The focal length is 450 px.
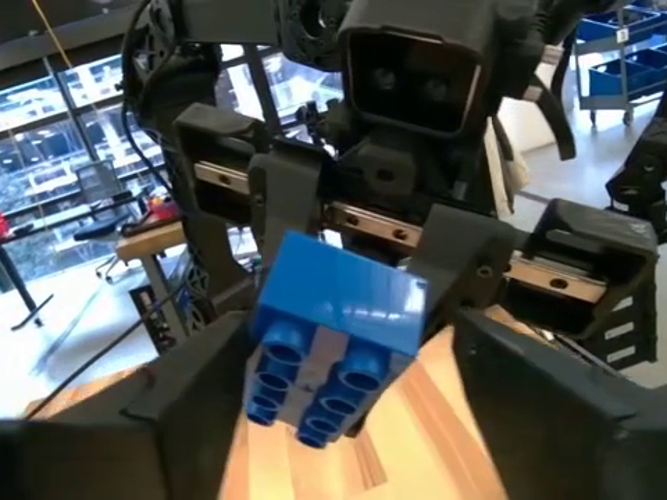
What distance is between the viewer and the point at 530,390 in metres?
0.077

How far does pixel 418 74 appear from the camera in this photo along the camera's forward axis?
0.149 m

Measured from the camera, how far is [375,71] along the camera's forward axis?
0.503 ft

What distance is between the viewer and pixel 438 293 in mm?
154

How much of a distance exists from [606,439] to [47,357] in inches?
146.25

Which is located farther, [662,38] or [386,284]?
[662,38]

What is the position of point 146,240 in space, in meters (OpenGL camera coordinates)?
(-0.759, 0.036, -1.795)

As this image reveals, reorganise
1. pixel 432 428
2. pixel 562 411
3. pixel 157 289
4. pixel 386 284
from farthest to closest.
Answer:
pixel 157 289 > pixel 432 428 > pixel 386 284 > pixel 562 411

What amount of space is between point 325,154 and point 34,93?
188.02 inches

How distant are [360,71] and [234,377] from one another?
0.113m

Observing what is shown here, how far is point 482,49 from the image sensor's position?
0.443ft

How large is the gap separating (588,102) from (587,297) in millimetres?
4840

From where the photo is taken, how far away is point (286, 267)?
0.091 m

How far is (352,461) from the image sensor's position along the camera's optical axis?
43.8 centimetres

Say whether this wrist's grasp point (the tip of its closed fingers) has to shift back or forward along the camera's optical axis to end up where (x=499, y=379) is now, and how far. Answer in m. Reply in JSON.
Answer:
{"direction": "back", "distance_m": 0.023}

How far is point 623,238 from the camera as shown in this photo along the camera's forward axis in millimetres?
146

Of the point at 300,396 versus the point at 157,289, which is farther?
the point at 157,289

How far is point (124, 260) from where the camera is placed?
1.797m

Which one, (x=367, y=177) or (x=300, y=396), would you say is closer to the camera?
(x=300, y=396)

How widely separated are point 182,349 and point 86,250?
15.882 ft

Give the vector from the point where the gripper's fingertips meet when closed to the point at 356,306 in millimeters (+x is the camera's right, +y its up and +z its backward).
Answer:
(-2, 9, 21)

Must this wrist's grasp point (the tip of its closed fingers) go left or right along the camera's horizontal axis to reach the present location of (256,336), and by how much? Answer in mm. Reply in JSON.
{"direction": "left", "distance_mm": 22}

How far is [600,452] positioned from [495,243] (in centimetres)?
9.4

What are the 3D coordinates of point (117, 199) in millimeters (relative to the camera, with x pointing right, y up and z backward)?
(-1895, 444, -3865)

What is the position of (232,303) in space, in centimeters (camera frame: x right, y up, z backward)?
(-12.2, -6.4, -53.7)

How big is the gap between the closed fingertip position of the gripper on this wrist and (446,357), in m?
0.471

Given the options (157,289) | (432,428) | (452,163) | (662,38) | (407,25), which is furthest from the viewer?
(662,38)
